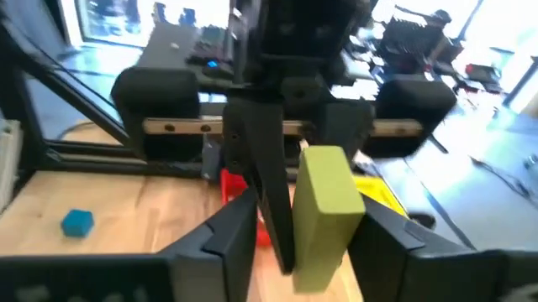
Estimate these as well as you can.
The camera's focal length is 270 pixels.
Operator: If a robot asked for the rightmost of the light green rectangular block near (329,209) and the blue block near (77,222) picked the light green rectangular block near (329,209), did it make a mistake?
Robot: no
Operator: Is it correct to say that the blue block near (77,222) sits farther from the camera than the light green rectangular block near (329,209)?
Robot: yes
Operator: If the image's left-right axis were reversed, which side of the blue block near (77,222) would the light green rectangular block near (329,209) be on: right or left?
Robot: left
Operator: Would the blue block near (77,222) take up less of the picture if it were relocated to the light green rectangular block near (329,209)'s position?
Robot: no
